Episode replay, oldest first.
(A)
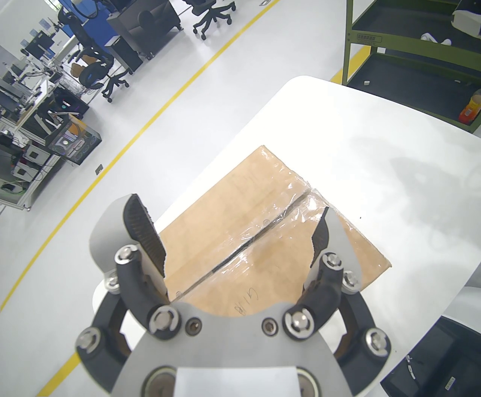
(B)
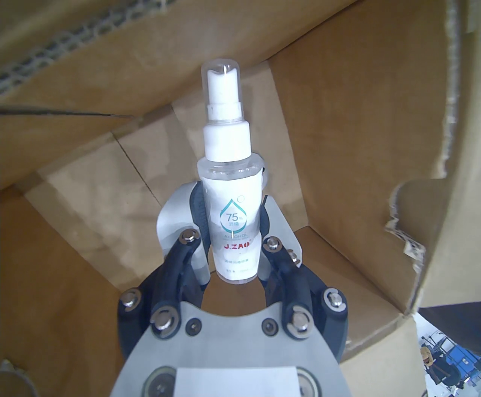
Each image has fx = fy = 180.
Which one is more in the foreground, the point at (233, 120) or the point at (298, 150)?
When the point at (233, 120) and the point at (298, 150) are compared by distance to the camera, the closer is the point at (233, 120).
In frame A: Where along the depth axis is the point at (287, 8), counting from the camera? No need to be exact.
The range from the camera to the point at (287, 8) is 1.9 m.
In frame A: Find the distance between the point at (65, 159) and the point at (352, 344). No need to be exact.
As the crow flies, the point at (65, 159) to the point at (352, 344) is 3.1 m.
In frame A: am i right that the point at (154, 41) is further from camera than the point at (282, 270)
yep
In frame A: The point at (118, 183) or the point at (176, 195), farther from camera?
Between the point at (118, 183) and the point at (176, 195), the greater distance from the camera belongs to the point at (118, 183).
